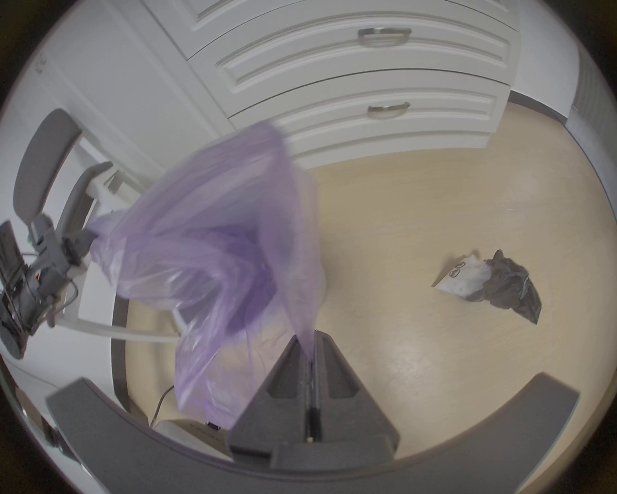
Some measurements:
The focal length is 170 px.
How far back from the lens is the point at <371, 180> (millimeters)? 447 mm
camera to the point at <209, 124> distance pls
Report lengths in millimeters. 345 mm
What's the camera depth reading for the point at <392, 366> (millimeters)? 270 mm
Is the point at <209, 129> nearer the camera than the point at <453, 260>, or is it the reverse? the point at <453, 260>
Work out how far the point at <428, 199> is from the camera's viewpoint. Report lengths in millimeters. 374 mm
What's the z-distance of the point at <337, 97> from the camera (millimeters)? 306 mm
